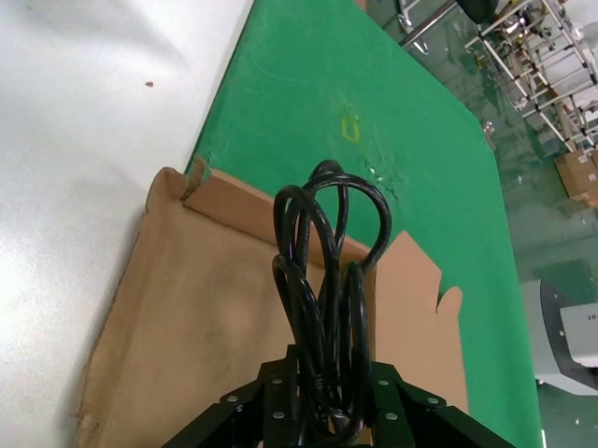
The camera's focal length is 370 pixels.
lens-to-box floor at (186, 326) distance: 10.6 inches
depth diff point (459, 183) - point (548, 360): -46.4 inches
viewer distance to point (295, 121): 16.8 inches
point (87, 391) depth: 7.1 inches
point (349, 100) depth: 20.4 inches
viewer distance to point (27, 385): 8.2 inches
